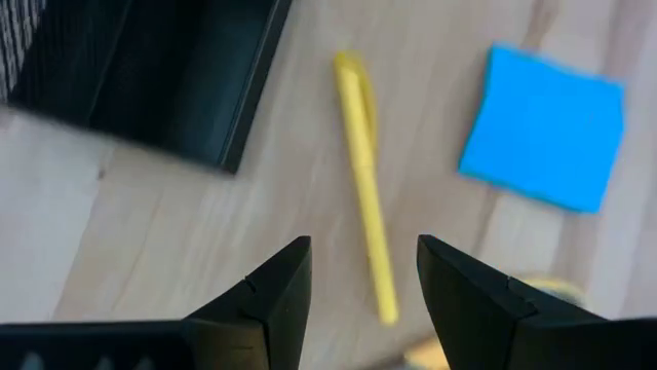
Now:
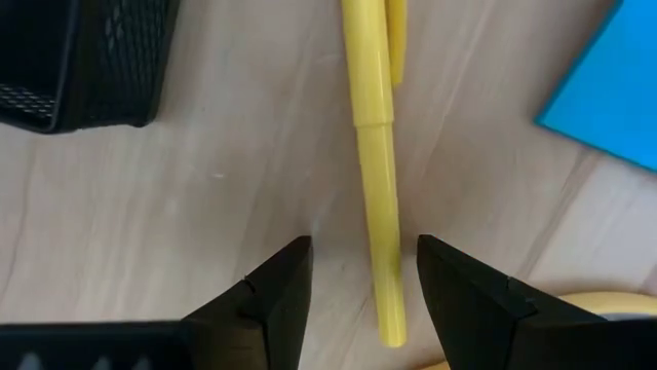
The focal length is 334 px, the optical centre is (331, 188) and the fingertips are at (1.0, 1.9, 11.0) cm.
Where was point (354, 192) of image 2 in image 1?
[350, 220]
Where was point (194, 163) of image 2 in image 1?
[256, 206]
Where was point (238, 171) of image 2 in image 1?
[282, 208]
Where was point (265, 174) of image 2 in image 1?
[298, 211]
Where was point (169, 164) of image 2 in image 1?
[241, 204]
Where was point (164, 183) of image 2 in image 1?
[236, 219]
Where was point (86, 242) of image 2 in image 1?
[183, 259]
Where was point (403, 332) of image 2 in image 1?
[392, 313]
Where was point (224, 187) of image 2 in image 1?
[273, 219]
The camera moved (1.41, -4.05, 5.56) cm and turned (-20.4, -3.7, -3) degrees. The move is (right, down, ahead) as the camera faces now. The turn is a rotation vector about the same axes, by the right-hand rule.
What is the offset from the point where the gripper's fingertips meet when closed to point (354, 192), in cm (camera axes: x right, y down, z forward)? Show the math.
Match in image 1: (350, 220)
Lens distortion: small
Corrected for the turn = (350, 220) rotated by (20.4, 3.7, 3) degrees = (374, 100)
Disparity in y = 100 − 192 = -92 px
Pixels from centre = 100 − 188 = -88 px
Depth = (focal length × move down − pixels from centre × move ahead) / disparity = (334 × (-4.05) − (-88) × 5.56) / (-92) = (-1352.7 − (-489.28)) / (-92) = -863.42 / (-92) = 9.4 cm
Right of the camera = (x − centre x) × depth / focal length = (354 − 331) × 9.4 / 334 = 0.6 cm
Down from the camera = (y − centre y) × depth / focal length = (192 − 188) × 9.4 / 334 = 0.1 cm
From the fingertips = (right, down, depth) − fingertips = (0.6, 0.1, 9.4) − (1.0, 1.9, 11.0) = (-0.4, -1.8, -1.6) cm
Would closing now pinch that exact spot? no
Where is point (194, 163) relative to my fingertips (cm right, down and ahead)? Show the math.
Match in image 1: (256, 206)
Lens distortion: small
Corrected for the turn = (256, 206) rotated by (20.4, 3.7, 3) degrees = (278, 81)
Disparity in x = 278 − 194 = 84 px
Pixels from centre = 278 − 331 = -53 px
Depth = (focal length × move right − pixels from centre × move ahead) / disparity = (334 × 1.41 − (-53) × 5.56) / 84 = (470.94 − (-294.68)) / 84 = 765.62 / 84 = 9.1 cm
Right of the camera = (x − centre x) × depth / focal length = (194 − 331) × 9.1 / 334 = -3.7 cm
Down from the camera = (y − centre y) × depth / focal length = (163 − 188) × 9.1 / 334 = -0.7 cm
From the fingertips = (right, down, depth) − fingertips = (-3.7, -0.7, 9.1) − (1.0, 1.9, 11.0) = (-4.7, -2.6, -1.9) cm
Would closing now pinch that exact spot? no
